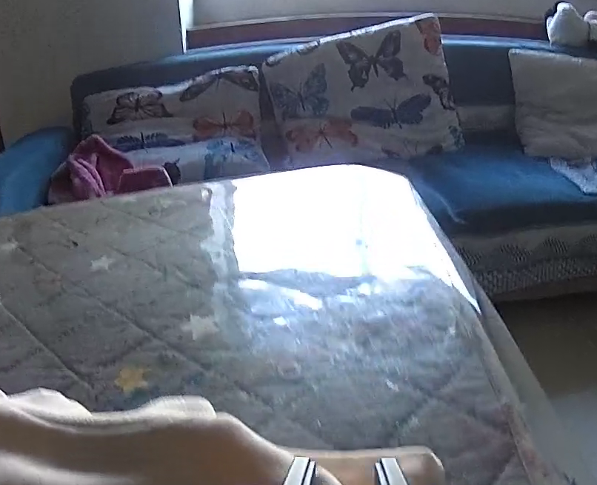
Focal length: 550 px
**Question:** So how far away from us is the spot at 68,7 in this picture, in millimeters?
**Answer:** The camera is 1822 millimeters from the spot at 68,7.

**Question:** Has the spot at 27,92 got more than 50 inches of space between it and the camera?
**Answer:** yep

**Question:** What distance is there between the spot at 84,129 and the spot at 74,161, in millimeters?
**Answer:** ~306 millimeters

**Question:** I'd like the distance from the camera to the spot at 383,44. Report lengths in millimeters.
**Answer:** Depth: 1774 millimeters.

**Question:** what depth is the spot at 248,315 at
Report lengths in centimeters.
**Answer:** 34.2 centimeters, roughly.

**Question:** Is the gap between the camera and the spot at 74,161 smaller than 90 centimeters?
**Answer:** nope

